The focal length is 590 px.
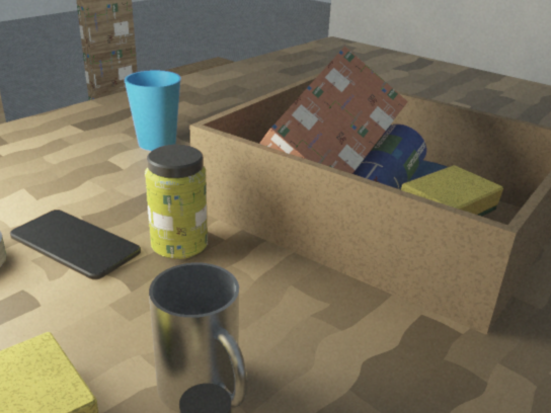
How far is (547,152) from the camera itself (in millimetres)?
778

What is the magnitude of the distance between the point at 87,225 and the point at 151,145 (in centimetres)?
25.1

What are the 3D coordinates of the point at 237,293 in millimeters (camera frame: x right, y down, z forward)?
(-30, 69, 466)

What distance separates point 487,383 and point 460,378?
0.024m

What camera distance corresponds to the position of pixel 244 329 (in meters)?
0.586

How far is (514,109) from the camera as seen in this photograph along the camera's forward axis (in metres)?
1.191

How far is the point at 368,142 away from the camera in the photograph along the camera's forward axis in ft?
2.290

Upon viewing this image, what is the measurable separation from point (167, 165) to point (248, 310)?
6.94 inches

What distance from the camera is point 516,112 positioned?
1.176 metres

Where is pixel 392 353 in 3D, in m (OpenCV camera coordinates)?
(0.112, 0.141, 0.565)

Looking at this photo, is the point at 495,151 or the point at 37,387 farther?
the point at 495,151

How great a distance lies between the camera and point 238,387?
442 millimetres

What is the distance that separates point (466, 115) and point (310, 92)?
0.846ft

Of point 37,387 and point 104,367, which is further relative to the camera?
point 104,367

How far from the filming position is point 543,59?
1.335 metres

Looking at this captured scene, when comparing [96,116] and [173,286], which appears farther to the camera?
[96,116]

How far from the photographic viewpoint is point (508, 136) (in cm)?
79.9
